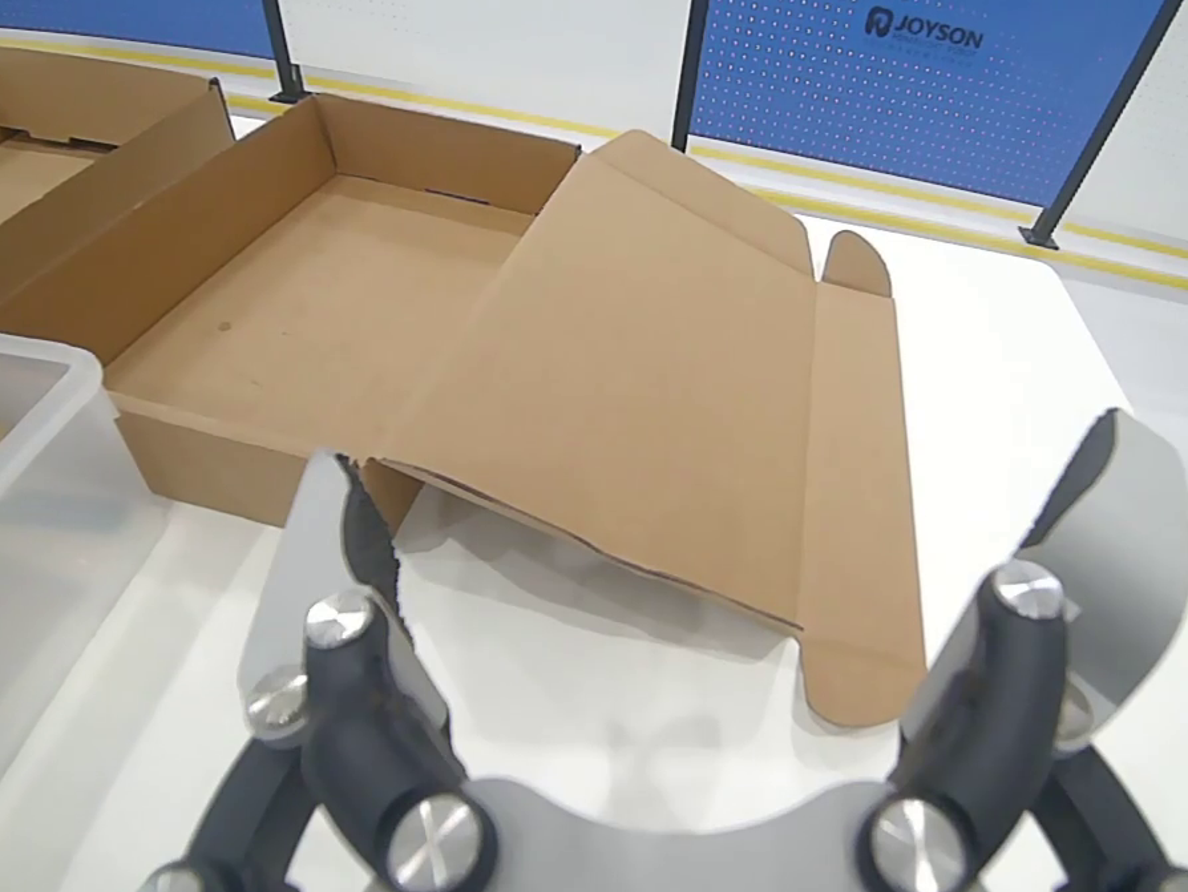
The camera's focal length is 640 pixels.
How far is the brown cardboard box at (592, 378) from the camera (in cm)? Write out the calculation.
True size ~ 48.1 cm
Endpoints: (119, 216), (908, 486)
Apparent size = sqrt((908 - 119)**2 + (486 - 216)**2) = 834 px
Depth = focal length * true size / apparent size = 640 * 48.1 / 834 = 36.9 cm
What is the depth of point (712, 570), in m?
0.289
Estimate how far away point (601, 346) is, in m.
0.348
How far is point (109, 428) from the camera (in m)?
0.239
